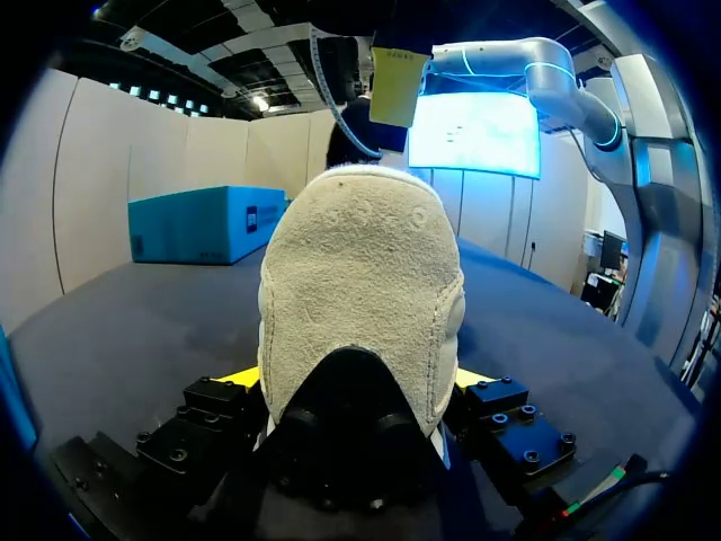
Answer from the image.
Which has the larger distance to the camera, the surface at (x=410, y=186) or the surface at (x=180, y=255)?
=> the surface at (x=180, y=255)
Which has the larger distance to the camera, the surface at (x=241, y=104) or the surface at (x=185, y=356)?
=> the surface at (x=241, y=104)
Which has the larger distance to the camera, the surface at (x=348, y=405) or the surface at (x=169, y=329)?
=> the surface at (x=169, y=329)
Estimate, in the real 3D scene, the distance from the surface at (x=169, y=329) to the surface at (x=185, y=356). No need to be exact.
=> 55 mm
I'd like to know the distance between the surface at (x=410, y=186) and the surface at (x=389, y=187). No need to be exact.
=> 7 mm
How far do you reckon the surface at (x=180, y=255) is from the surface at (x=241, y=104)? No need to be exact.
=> 5474 mm
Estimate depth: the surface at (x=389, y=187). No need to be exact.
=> 60 mm
